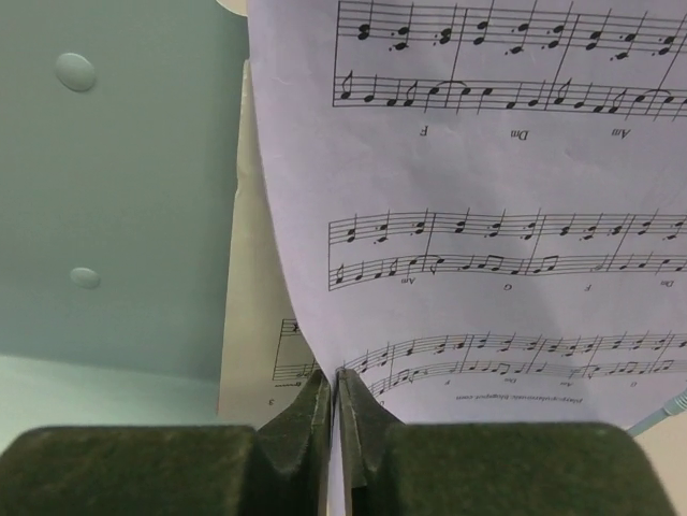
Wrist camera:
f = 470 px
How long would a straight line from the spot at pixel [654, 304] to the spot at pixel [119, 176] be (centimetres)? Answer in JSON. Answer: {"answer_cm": 16.9}
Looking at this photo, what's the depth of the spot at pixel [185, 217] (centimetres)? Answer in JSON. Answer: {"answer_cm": 12.5}
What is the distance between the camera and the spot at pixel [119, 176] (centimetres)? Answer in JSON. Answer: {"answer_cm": 11.5}
